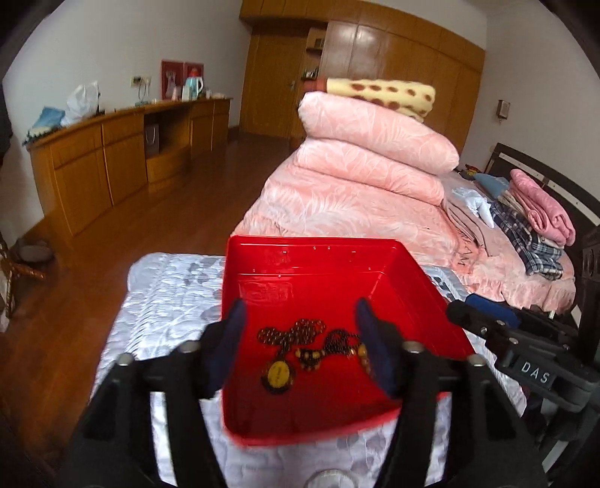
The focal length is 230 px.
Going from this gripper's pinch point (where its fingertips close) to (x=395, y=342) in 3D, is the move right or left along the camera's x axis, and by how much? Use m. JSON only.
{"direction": "right", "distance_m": 0.038}

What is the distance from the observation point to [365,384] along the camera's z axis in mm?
208

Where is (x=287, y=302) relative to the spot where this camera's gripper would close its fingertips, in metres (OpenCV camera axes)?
(-0.018, 0.036, 0.158)

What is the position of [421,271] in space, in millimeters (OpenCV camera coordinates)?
(159, 32, 277)

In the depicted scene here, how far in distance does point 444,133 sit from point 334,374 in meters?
3.598

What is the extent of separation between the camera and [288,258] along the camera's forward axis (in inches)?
12.22

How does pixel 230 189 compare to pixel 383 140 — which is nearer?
pixel 383 140

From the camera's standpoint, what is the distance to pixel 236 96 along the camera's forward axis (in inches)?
121.68

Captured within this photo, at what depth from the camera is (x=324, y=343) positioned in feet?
0.788

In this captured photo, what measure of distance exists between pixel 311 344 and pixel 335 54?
3.405 meters

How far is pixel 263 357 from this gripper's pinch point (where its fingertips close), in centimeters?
12.6

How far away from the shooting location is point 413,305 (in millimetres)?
291

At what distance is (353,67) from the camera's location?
235.1 centimetres

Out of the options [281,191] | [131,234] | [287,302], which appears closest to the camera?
[287,302]

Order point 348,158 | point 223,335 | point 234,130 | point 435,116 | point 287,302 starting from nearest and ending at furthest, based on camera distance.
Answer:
point 223,335, point 287,302, point 348,158, point 435,116, point 234,130

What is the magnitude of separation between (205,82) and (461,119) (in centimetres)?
354.7

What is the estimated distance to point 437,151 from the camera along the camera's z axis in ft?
2.319

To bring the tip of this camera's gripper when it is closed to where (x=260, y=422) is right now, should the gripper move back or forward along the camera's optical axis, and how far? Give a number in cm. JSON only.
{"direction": "forward", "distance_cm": 3.2}

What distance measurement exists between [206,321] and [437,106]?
3.600 metres

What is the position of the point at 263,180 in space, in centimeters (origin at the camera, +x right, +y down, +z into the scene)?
(-32.5, -56.8, 190.5)

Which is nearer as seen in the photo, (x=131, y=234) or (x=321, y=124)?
(x=321, y=124)

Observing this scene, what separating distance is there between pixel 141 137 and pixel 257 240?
1558 millimetres

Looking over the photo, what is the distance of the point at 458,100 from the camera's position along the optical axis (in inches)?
87.85

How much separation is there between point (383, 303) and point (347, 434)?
196mm

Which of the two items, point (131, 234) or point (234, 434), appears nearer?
point (234, 434)

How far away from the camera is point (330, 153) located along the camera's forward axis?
0.799m

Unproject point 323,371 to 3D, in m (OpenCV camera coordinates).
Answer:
(0.023, 0.130, 0.216)
